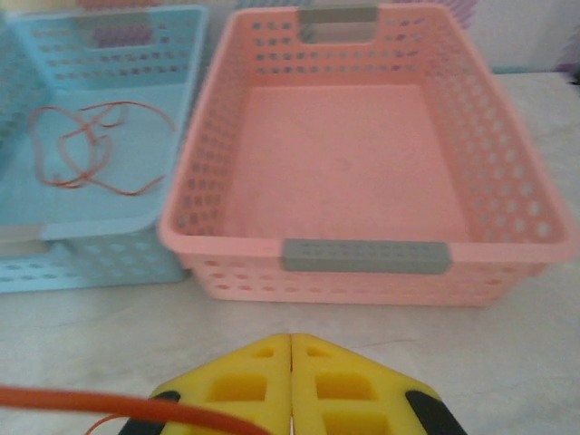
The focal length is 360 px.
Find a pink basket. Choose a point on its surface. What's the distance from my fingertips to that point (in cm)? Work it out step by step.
Where the fingertips would meet: pixel (291, 353), depth ≈ 9.3 cm
Pink basket: pixel (227, 240), depth ≈ 17.5 cm
Ahead = object depth - fingertip depth = 17.5 - 9.3 = 8.2 cm
Right of the fingertips ≈ -3.0 cm
Down from the fingertips ≈ -2.4 cm
Distance = √(ahead² + right² + down²) = √(8.2² + (-3.0)² + (-2.4)²) = 9.1 cm
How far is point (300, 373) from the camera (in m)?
0.069
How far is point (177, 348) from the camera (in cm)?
22.8
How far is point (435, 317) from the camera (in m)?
0.232
